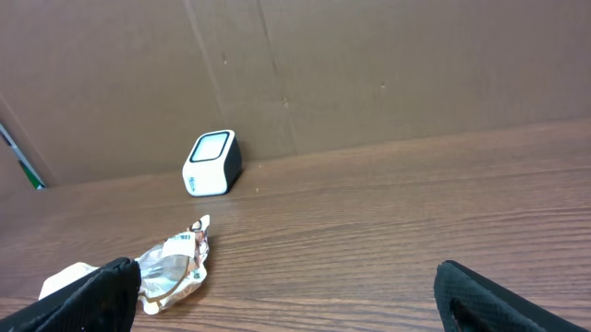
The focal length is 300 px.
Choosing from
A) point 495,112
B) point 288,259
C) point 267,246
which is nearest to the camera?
point 288,259

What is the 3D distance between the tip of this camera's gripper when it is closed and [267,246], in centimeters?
32.1

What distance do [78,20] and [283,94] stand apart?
1.539 ft

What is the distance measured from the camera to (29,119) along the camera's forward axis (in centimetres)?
80.3

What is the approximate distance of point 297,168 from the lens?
603mm

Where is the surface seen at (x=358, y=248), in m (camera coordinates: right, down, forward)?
(0.080, 0.102, 0.362)

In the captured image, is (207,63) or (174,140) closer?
(207,63)

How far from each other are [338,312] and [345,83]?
1.373ft

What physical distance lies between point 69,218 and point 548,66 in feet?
3.166

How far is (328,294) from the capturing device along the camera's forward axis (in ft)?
1.025

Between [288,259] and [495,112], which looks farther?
[495,112]

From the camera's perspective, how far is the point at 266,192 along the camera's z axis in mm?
544

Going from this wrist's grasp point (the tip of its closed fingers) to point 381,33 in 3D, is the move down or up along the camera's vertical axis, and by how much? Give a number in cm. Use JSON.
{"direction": "up", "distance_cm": 26.5}

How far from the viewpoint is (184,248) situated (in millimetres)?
375

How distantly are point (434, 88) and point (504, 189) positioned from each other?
231 millimetres

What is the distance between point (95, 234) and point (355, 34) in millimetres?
599

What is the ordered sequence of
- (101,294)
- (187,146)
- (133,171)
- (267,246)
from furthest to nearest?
1. (133,171)
2. (187,146)
3. (267,246)
4. (101,294)

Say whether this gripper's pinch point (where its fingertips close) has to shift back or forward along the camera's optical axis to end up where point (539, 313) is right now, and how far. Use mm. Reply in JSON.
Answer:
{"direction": "back", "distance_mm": 34}

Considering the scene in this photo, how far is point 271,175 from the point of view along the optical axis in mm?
601

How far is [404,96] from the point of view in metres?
0.564

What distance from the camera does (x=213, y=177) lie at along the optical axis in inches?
22.00

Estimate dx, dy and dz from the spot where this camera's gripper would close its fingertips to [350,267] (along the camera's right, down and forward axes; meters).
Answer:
(0.065, 0.082, 0.243)

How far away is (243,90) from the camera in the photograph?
627 mm

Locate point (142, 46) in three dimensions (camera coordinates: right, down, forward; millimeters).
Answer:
(-317, -250, 627)

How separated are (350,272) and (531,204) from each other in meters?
0.239

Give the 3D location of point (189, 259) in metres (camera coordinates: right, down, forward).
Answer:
(-0.123, 0.113, 0.356)

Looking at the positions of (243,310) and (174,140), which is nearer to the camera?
(243,310)
